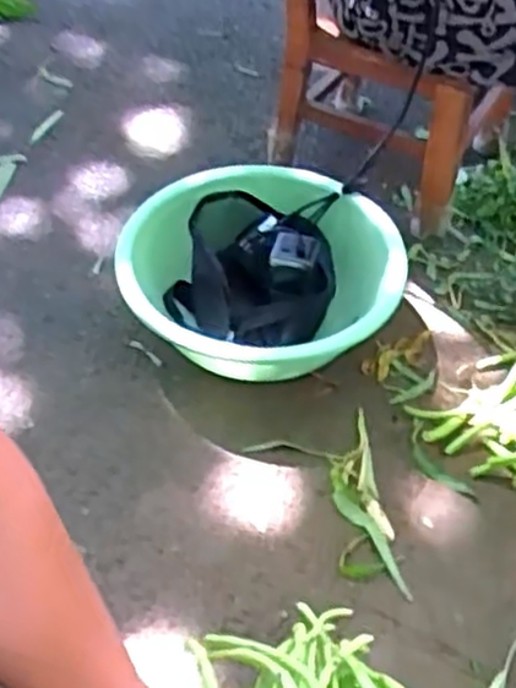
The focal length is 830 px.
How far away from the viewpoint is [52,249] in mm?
1168

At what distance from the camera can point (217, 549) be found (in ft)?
2.863

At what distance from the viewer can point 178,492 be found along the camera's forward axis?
3.023 feet

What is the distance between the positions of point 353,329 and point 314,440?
152 millimetres

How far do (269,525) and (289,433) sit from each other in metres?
0.135

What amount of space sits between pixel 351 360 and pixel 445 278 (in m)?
0.221

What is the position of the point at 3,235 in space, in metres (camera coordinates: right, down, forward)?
(-0.369, -0.157, 1.188)

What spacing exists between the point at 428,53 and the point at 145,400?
53.9cm

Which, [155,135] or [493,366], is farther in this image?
[155,135]

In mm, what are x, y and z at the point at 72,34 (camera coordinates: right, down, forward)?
(-365, -609, 1584)

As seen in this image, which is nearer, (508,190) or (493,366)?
(493,366)

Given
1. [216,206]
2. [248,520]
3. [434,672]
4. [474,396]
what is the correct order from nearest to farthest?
[434,672], [248,520], [474,396], [216,206]

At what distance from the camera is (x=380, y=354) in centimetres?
104.3

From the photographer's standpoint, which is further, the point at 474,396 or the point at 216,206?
the point at 216,206

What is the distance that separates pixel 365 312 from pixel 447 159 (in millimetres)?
311

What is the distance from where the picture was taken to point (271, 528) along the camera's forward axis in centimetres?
89.2

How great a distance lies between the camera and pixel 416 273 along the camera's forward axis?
1159mm

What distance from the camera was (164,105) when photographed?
1399 millimetres

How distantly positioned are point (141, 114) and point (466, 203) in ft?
1.835

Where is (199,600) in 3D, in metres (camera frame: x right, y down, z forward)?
(-0.058, 0.251, 0.842)

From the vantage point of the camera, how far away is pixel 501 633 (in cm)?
83.3

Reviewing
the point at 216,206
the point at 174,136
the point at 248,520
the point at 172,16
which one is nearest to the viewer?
the point at 248,520

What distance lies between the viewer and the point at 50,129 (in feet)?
4.453
